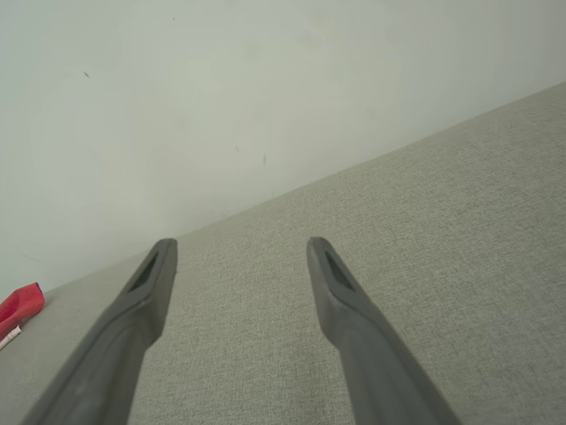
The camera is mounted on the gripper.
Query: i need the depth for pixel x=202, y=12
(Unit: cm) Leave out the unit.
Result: 42.6
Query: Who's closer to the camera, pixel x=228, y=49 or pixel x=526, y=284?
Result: pixel x=526, y=284
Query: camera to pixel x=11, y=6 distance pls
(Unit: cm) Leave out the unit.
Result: 41.1
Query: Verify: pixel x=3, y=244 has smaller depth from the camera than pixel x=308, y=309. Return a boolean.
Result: false
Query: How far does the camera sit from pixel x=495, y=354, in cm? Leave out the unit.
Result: 16.7
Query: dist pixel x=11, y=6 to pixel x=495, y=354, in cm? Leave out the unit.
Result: 65.7
